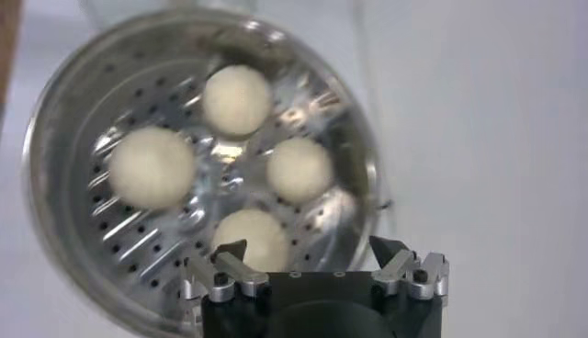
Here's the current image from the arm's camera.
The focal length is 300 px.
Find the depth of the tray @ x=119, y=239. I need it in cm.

around 27.1 cm

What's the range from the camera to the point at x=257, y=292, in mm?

around 147 mm

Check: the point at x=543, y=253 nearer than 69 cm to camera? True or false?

true

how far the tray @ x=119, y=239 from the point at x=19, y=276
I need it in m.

around 0.192 m

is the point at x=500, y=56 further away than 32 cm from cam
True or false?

true

